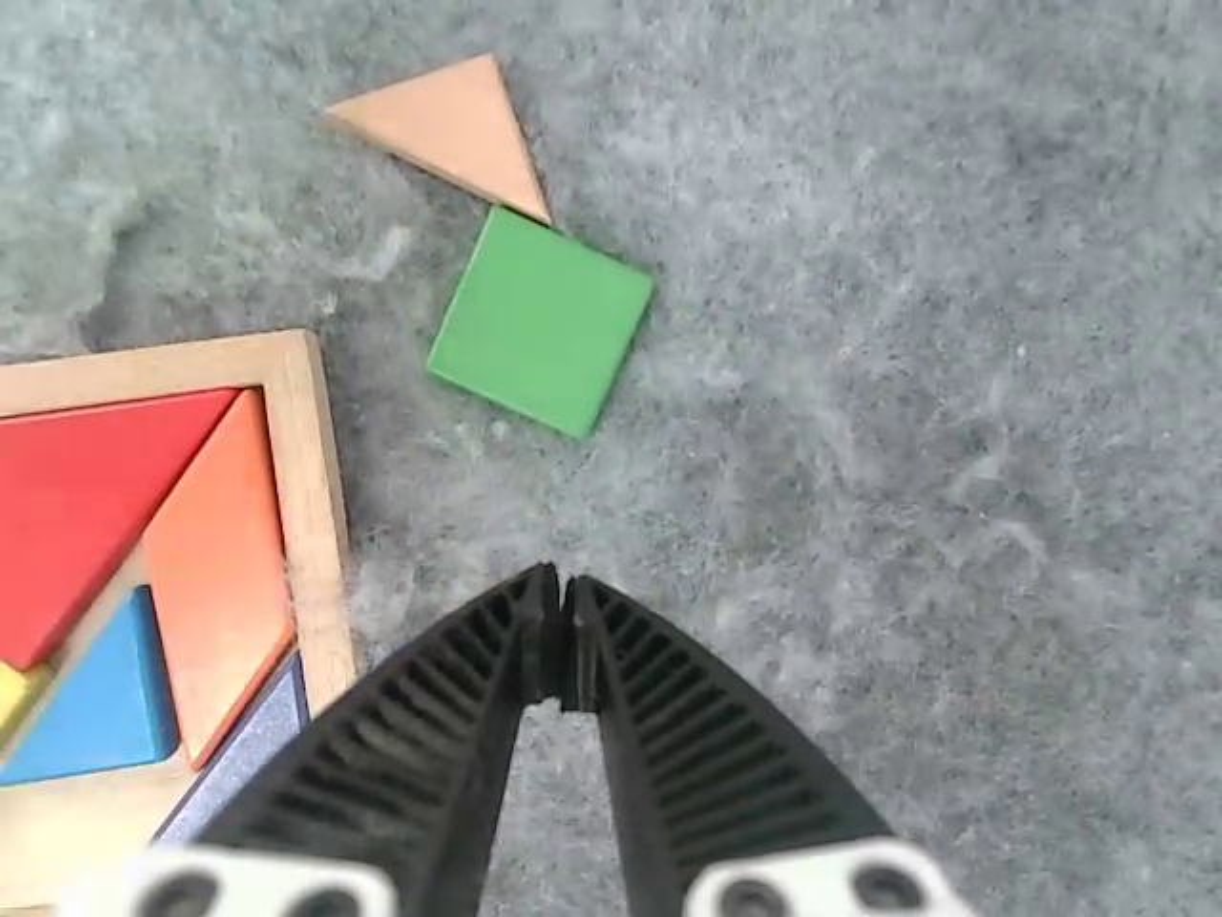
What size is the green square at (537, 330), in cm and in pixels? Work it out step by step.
Real size ~ 3.6 cm
Opposite edges: (504, 406), (576, 241)
Apparent size = sqrt((576 - 504)**2 + (406 - 241)**2) = 180 px
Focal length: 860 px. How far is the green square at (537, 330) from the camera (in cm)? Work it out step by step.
Depth = focal length * real size / apparent size = 860 * 3.6 / 180 = 17.2 cm
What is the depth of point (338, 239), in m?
0.179
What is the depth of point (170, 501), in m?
0.170
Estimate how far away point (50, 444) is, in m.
0.169
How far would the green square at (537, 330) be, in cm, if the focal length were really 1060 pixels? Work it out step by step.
Depth = focal length * real size / apparent size = 1060 * 3.6 / 180 = 21.2 cm
